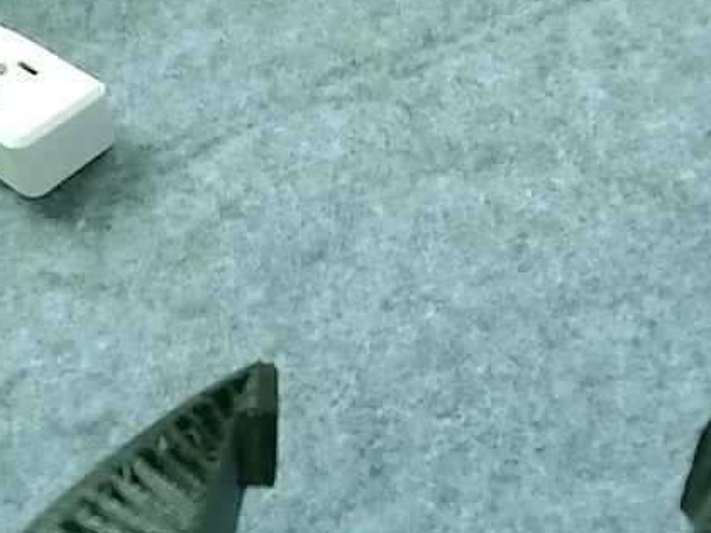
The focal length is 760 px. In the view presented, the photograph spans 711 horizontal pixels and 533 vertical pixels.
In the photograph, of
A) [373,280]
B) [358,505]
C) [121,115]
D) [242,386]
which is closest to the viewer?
[242,386]

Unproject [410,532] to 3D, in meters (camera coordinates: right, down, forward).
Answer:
(0.011, 0.055, 0.160)

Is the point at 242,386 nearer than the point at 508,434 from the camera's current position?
Yes

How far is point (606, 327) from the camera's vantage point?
0.587 ft

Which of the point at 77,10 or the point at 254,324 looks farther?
the point at 77,10

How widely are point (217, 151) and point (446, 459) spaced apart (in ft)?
0.317

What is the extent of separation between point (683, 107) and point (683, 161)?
1.7cm

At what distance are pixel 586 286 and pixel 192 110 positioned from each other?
11.2cm

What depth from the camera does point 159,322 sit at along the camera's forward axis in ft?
0.588

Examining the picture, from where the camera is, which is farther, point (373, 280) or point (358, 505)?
point (373, 280)

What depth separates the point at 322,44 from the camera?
0.214 m

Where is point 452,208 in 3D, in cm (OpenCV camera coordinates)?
(2.4, -1.4, 19.2)

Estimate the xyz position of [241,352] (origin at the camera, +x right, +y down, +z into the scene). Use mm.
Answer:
(-26, 20, 176)

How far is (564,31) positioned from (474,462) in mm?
124

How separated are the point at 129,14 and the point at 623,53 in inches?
5.55

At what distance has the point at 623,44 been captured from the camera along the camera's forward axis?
0.214 metres

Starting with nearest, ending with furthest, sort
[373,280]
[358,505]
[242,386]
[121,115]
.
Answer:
[242,386] → [358,505] → [373,280] → [121,115]

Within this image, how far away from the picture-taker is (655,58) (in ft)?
0.694

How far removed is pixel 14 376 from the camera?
174mm

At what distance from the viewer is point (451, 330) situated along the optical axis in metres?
0.178

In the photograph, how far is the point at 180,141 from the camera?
0.659ft

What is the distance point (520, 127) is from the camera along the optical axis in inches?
7.96
